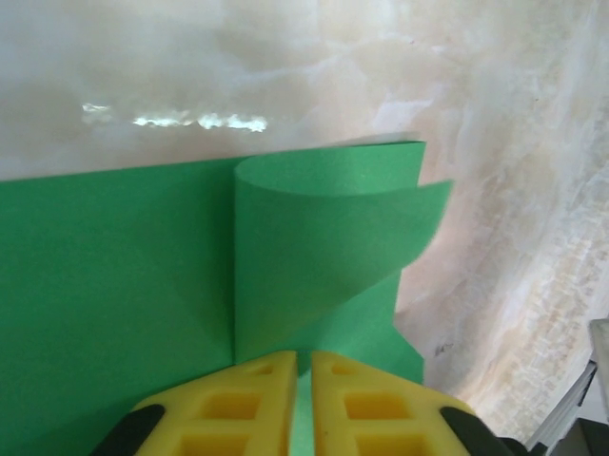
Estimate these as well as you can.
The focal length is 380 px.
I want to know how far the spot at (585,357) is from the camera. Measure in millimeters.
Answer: 459 millimeters
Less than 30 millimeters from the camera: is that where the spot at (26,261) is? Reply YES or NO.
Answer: NO
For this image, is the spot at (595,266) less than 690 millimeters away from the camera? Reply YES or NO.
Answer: YES
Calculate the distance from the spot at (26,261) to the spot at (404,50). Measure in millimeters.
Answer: 82 millimeters
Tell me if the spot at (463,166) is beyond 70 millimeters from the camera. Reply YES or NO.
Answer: YES
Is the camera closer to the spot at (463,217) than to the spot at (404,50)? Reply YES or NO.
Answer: NO
